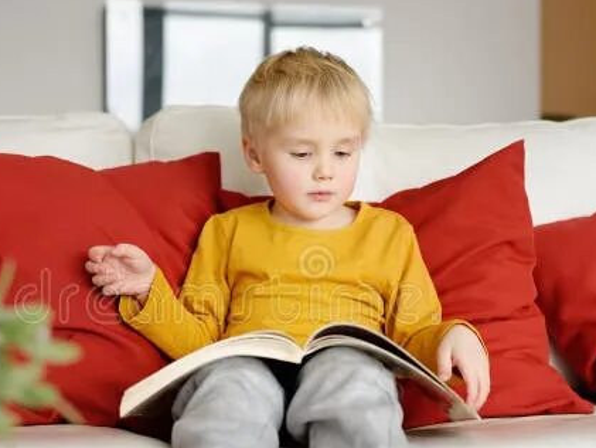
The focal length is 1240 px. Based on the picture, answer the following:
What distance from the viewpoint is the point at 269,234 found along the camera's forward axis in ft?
6.08

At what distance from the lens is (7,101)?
14.6ft

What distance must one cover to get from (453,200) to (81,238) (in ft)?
1.96

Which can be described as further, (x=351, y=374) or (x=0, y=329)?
(x=351, y=374)

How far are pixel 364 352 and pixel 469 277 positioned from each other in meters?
0.40

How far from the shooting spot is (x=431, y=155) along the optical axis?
216cm

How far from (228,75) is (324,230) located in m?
2.96

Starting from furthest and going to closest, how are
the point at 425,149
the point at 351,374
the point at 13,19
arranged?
1. the point at 13,19
2. the point at 425,149
3. the point at 351,374

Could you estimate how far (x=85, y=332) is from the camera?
5.67 feet

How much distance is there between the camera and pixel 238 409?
1.45 metres

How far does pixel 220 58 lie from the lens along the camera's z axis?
15.6 ft

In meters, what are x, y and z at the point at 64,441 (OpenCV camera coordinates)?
(-0.28, 0.26, 1.46)

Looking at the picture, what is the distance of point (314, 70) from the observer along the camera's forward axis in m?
1.83

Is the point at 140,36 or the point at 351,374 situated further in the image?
the point at 140,36

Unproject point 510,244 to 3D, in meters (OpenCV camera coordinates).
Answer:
(0.33, 0.03, 1.98)

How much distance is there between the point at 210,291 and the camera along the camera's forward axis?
6.00 feet

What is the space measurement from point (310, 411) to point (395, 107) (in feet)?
11.4

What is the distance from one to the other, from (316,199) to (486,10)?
3319mm

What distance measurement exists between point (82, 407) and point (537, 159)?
0.95 meters

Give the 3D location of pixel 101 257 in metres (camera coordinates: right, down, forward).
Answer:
(-0.28, 0.05, 1.74)

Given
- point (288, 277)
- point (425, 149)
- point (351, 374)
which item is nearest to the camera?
point (351, 374)

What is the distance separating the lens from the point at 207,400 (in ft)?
4.81

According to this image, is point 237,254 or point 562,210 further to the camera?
point 562,210
